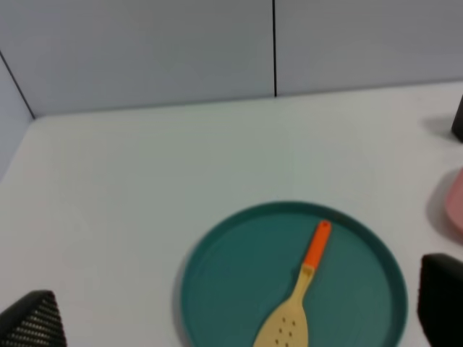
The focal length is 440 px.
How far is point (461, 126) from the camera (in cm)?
64.8
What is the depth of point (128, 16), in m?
0.641
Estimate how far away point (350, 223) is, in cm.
51.9
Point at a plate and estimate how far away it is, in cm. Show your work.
Location: (216, 275)
Edges: (183, 274), (401, 274)
Span in the image = 401 - 183 = 218 px
Real span ≈ 23.0 cm
Distance = focal length × real span / span in the image = 440 × 23.0 / 218 = 46.4 cm
